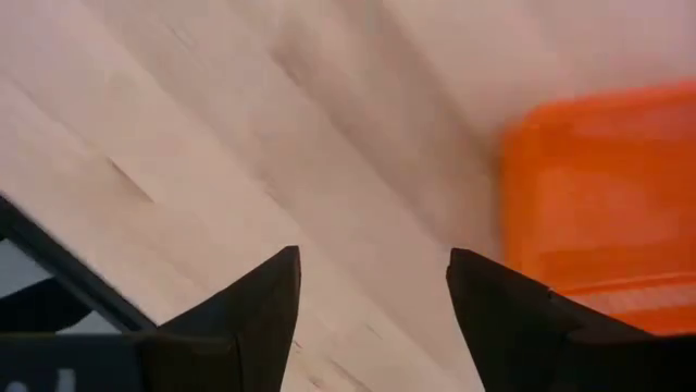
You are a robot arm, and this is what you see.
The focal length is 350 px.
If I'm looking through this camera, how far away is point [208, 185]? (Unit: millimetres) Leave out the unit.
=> 171
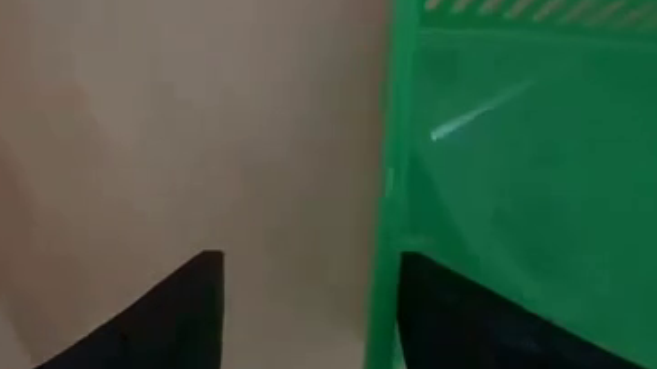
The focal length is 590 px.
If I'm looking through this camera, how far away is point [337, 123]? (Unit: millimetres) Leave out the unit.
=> 159
